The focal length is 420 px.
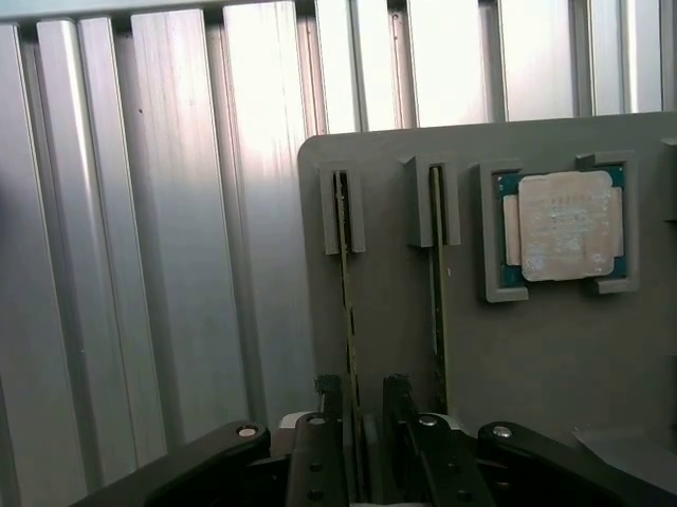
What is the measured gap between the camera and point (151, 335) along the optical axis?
189 mm

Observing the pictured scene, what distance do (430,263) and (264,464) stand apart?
10.4 cm

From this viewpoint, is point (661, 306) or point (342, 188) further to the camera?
point (661, 306)

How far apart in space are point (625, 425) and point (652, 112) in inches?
5.58

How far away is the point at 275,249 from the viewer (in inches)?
7.31

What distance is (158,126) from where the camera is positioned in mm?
183

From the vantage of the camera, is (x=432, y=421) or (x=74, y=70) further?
(x=74, y=70)

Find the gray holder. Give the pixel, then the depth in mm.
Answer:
(394,316), 183 mm

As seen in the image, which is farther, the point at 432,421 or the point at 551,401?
the point at 551,401

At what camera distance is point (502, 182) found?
16.8 centimetres

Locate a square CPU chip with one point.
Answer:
(561,226)

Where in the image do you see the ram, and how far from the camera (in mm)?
[347,316], 159 mm

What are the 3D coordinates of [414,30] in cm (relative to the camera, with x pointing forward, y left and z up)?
(18.2, -3.4, 10.1)

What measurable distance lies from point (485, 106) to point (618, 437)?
0.162 metres

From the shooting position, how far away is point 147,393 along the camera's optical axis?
0.626 feet

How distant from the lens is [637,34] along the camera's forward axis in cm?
18.4

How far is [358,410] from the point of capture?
180 mm

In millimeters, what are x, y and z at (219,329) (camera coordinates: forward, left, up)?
(189, 54, -32)

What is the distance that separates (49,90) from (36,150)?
0.089ft

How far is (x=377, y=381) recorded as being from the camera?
0.185m
